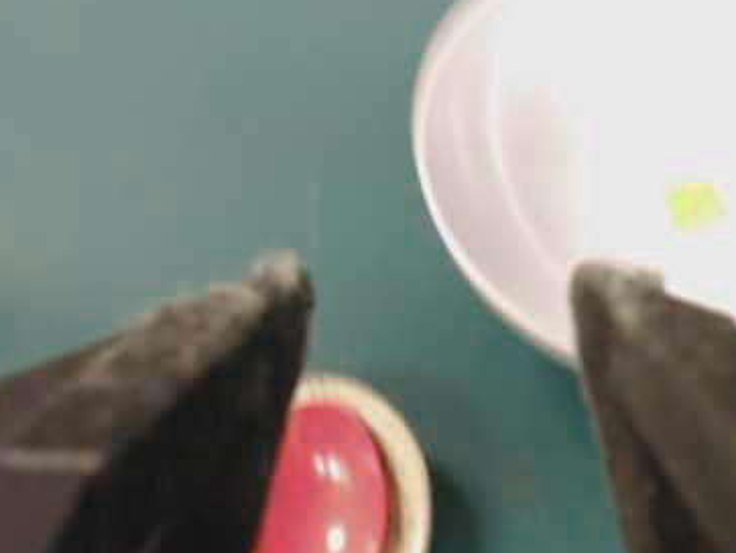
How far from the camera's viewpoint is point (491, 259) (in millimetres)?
359

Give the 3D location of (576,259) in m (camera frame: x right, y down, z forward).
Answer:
(0.062, -0.005, 0.389)

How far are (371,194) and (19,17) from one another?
14.2cm

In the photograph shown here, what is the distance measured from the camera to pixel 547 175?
0.397 metres

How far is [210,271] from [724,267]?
0.508 ft

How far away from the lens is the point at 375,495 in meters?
0.344

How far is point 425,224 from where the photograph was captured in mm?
411

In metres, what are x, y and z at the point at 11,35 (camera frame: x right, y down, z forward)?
(-0.121, -0.082, 0.456)

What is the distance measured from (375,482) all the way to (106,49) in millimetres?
191

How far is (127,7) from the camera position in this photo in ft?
1.511

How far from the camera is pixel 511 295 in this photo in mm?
350

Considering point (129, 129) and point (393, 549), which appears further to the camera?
point (129, 129)

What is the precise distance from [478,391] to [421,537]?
5.8 cm

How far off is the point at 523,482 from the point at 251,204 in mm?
124

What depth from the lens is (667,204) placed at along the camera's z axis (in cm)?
39.8

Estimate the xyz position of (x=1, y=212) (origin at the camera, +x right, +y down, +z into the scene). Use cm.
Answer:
(-11.4, -2.0, 42.1)

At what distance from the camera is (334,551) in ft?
1.126

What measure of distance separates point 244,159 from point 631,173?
12.3cm

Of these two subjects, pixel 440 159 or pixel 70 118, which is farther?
pixel 70 118

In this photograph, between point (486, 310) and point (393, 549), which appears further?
point (486, 310)

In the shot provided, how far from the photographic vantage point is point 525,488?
0.366m
